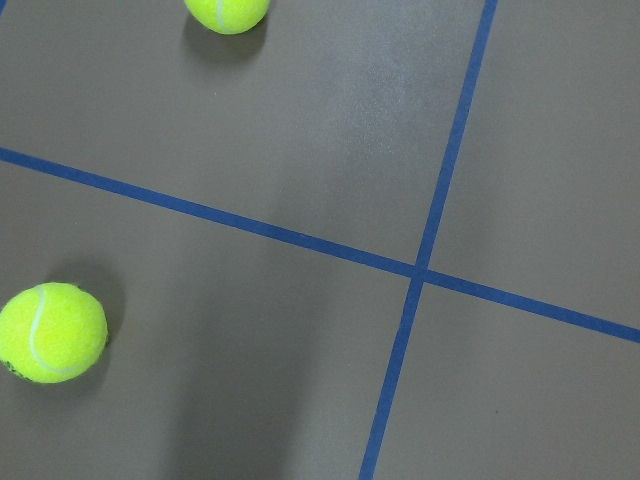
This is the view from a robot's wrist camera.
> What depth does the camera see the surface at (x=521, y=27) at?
38.7 cm
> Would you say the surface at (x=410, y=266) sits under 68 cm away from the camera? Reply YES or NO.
YES
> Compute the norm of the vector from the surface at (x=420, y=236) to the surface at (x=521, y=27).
19.9 cm
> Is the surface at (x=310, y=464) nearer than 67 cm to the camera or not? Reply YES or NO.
YES
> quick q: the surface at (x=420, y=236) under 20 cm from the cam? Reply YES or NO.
NO
